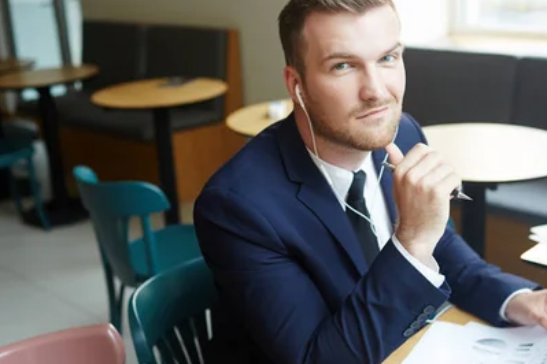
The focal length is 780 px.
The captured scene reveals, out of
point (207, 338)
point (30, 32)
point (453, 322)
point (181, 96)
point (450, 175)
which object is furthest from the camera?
point (30, 32)

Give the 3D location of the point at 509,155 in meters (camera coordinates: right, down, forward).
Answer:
(0.74, -0.08, 2.42)

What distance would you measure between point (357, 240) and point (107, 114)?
12.5ft

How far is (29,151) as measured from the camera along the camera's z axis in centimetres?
434

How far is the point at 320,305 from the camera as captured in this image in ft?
4.00

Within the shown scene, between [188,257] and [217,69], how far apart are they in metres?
2.24

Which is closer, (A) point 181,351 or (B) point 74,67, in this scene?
(A) point 181,351

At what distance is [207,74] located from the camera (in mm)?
4787

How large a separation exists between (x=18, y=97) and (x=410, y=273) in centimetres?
629

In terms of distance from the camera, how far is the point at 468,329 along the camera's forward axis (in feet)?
4.36

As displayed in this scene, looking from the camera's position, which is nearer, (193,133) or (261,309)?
(261,309)

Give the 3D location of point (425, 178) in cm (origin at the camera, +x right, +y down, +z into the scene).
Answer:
(22, 0, 112)

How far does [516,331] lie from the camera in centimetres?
131

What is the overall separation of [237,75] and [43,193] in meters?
1.53

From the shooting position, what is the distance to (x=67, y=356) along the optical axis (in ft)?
4.27

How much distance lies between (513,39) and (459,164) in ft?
6.19

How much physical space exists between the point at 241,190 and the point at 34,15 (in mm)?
6163

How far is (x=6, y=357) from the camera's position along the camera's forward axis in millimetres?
1261

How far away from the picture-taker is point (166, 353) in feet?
5.04

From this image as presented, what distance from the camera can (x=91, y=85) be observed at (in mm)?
5689

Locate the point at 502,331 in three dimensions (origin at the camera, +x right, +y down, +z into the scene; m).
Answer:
(0.39, 0.25, 1.31)

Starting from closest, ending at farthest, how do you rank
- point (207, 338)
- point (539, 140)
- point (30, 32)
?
point (207, 338), point (539, 140), point (30, 32)
